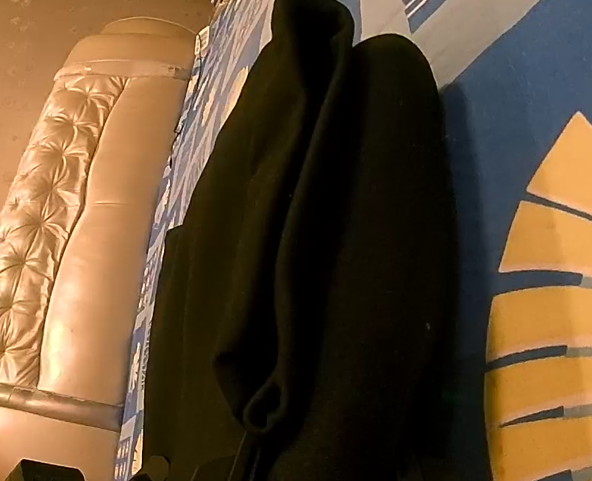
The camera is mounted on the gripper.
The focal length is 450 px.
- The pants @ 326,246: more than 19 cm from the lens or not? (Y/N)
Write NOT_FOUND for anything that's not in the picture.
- N
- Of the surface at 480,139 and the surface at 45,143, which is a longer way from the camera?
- the surface at 45,143
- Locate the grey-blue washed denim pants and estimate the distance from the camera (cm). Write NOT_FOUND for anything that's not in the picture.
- NOT_FOUND
